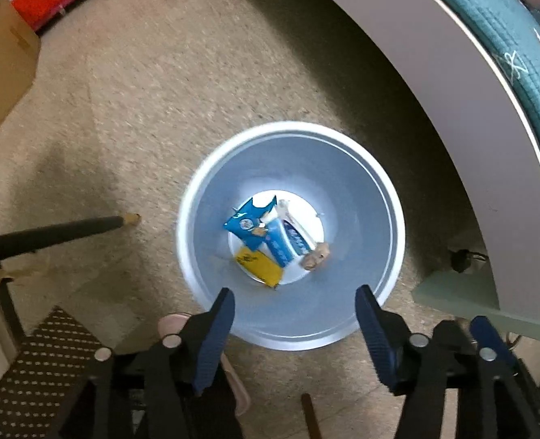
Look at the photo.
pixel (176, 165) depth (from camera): 0.51m
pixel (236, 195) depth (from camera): 0.42m
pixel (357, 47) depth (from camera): 0.55m
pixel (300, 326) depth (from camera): 0.28m
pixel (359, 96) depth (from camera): 0.54m
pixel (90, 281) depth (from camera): 0.47m
